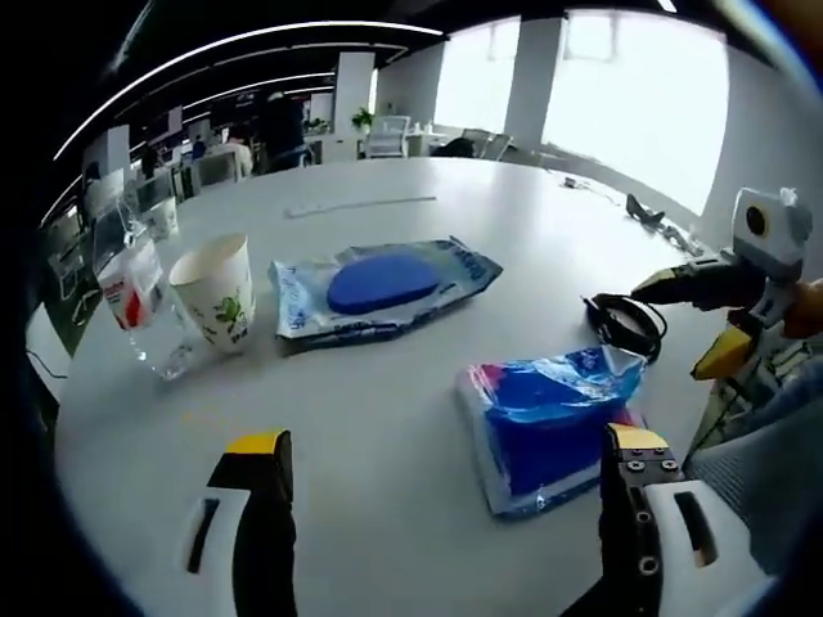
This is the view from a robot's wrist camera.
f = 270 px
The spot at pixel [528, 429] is 3.6 cm above the table.
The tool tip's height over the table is 3.9 cm.
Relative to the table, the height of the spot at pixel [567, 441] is 2.4 cm.
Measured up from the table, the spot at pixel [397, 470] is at 0.0 cm.
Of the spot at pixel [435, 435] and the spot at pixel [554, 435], the spot at pixel [435, 435] is lower.
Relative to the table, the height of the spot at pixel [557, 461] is 1.6 cm.
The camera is 15.9 cm above the table.
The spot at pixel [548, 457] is 2.0 cm above the table.
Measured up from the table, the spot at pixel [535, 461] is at 2.1 cm.
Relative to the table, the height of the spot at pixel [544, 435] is 3.1 cm.
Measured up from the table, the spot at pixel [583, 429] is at 2.8 cm.
